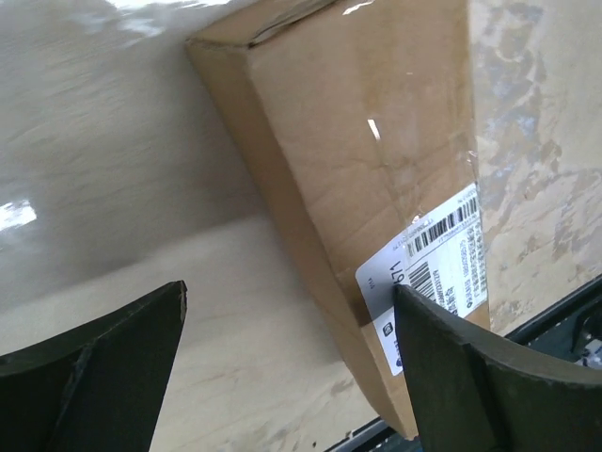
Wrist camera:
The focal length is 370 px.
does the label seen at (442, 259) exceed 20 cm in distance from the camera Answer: No.
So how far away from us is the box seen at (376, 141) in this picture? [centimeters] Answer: Around 11.8 cm.
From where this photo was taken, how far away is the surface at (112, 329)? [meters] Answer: Around 0.093 m.
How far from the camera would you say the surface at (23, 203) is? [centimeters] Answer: Around 13.5 cm.
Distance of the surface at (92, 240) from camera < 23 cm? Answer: Yes.
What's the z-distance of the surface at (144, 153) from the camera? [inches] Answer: Around 5.8 in.
